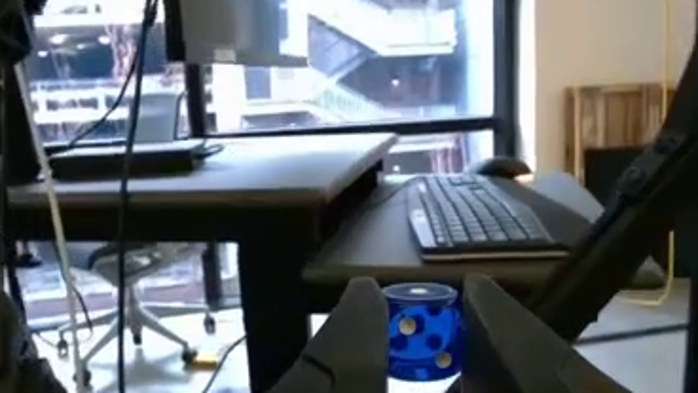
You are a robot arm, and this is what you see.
The difference in camera distance, the surface at (363, 8) minus the surface at (120, 158), is 229 cm.
Between the surface at (638, 67) and the surface at (202, 228), the distance is 292 cm.
The surface at (203, 308) lies at a distance from the surface at (270, 327) of about 240 cm.
The real-world distance between the surface at (84, 171) and the surface at (363, 8) is approximately 250 cm.
